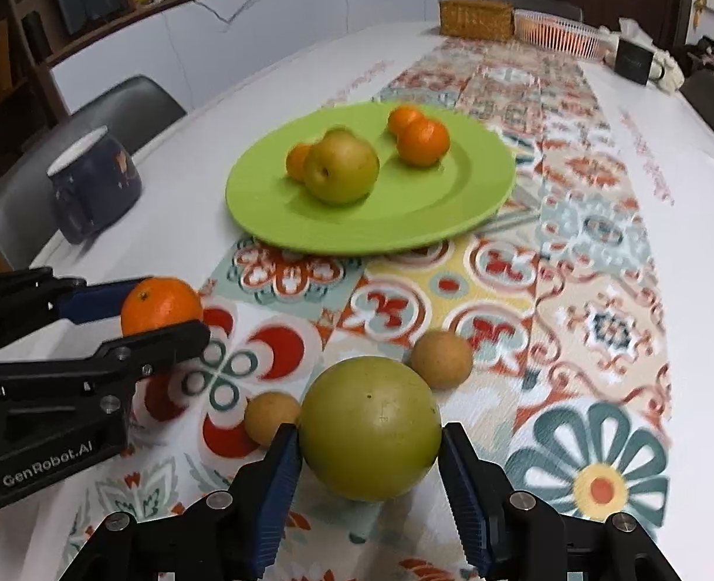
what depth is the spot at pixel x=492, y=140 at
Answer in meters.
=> 0.265 meters
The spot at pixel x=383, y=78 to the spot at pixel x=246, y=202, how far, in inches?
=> 13.3 inches
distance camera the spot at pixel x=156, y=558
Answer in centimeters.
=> 5.6 centimeters
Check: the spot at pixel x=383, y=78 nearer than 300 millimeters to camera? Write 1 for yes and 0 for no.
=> 0
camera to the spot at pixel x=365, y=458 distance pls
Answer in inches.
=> 3.9 inches
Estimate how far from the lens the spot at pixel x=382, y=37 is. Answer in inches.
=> 27.2 inches
